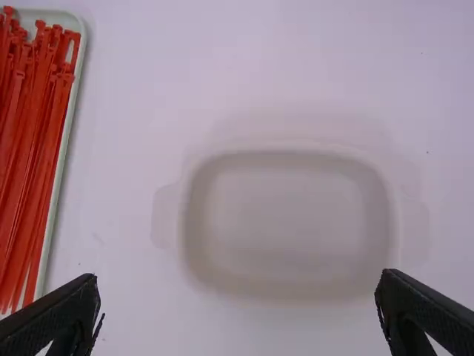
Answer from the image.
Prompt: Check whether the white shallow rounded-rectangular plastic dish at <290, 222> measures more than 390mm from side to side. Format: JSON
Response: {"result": false}

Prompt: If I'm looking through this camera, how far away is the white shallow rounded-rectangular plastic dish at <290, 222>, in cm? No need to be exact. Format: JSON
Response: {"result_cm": 29}

